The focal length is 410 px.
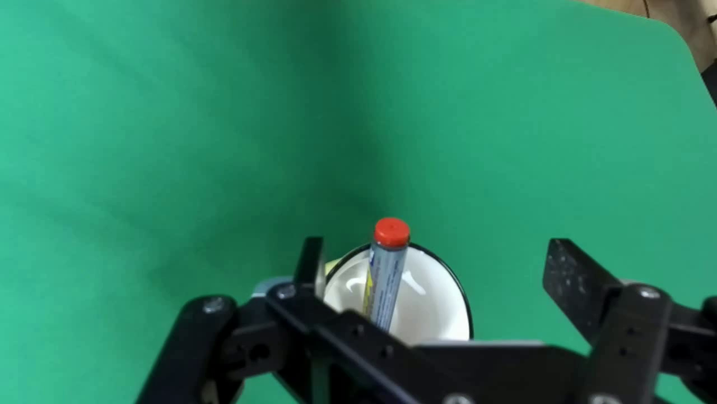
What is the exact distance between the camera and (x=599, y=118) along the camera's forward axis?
434 millimetres

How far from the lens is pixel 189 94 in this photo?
0.276 meters

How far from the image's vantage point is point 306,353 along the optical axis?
99mm

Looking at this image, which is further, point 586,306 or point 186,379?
point 586,306

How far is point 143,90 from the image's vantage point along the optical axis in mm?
266

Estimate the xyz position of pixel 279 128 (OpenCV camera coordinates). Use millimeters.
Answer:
(-58, -54, 295)

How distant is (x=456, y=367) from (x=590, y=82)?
1.480ft

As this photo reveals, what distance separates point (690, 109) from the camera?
504mm

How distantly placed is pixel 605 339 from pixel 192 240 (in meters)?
0.232

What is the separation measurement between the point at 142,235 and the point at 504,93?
0.326m

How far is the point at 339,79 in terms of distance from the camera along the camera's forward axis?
0.323 metres

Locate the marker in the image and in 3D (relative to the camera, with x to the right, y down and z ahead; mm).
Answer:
[387,275], at (13, 34, 197)

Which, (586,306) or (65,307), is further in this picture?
(65,307)

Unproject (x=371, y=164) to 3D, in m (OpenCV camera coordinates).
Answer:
(0.008, -0.030, 0.317)

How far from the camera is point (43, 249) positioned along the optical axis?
0.229 metres

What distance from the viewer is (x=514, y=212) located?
0.362m

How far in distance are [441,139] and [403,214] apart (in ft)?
0.255

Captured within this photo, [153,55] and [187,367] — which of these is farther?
[153,55]
